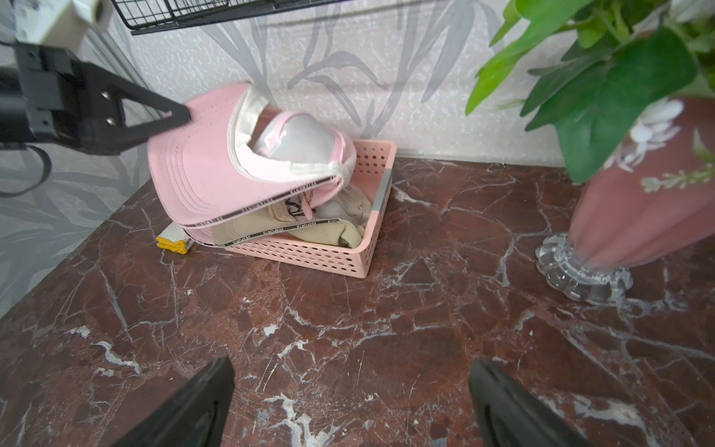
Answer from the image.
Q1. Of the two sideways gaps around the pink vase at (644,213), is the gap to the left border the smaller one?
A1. no

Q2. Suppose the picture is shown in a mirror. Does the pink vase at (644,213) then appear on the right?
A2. no

